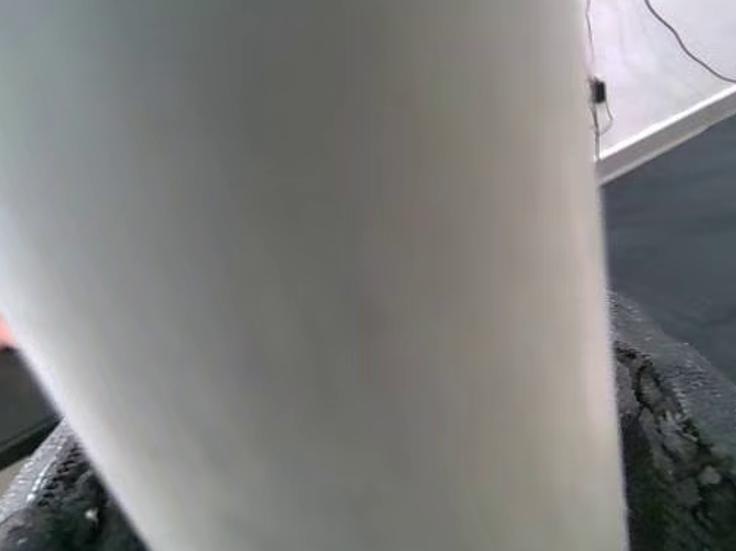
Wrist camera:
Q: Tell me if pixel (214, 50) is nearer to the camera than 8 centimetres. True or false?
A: True.
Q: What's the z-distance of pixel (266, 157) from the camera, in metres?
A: The camera is 0.044 metres from pixel (266, 157).
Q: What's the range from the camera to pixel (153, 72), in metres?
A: 0.041 metres or so.
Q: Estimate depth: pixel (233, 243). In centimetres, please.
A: Maybe 4.6 centimetres.
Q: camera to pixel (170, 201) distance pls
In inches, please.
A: Its depth is about 1.7 inches.
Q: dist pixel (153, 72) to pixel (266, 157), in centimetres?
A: roughly 1.0 centimetres
